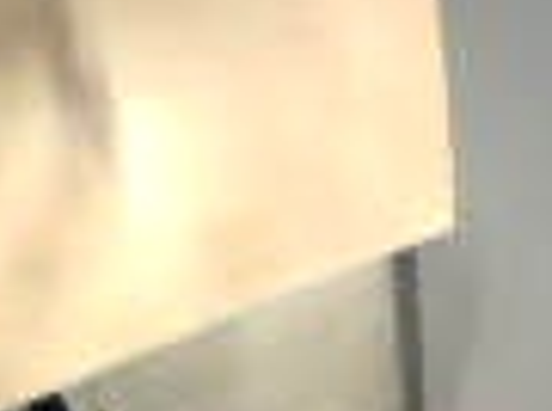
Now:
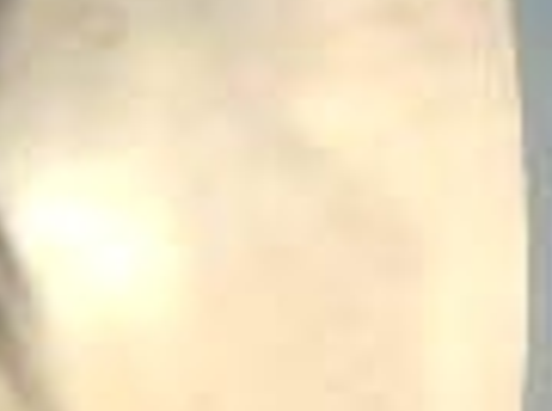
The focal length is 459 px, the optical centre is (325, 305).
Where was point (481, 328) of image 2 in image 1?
[387, 68]
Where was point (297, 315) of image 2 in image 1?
out of view
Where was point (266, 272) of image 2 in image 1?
out of view
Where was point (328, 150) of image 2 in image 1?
out of view
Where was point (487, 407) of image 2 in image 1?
[401, 152]
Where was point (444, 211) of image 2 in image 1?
out of view
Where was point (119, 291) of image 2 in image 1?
out of view
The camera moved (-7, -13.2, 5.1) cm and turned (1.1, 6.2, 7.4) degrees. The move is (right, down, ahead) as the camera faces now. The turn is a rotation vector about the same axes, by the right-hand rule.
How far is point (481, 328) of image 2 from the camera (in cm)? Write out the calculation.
Match in image 1: (387, 68)
Lens distortion: too large to triangulate
Estimated depth ≈ 17.9 cm
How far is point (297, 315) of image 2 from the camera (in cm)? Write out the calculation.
Match in image 1: out of view, so can't triangulate
Estimated depth ≈ 11.8 cm
